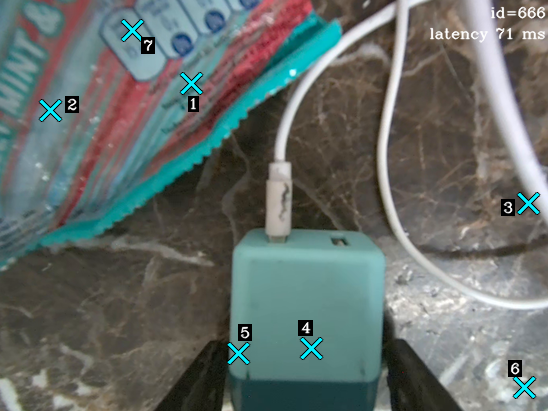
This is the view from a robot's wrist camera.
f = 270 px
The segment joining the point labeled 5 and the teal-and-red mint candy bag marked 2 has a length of 0.068 m.
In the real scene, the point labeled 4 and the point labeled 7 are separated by 0.080 m, point to point.
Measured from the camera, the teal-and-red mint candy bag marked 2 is 0.064 m away.
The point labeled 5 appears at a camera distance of 0.072 m.
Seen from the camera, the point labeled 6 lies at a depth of 0.092 m.
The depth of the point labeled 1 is 0.065 m.
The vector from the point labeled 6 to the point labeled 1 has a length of 0.149 m.
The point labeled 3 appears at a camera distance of 0.081 m.
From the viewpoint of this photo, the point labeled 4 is 0.069 m away.
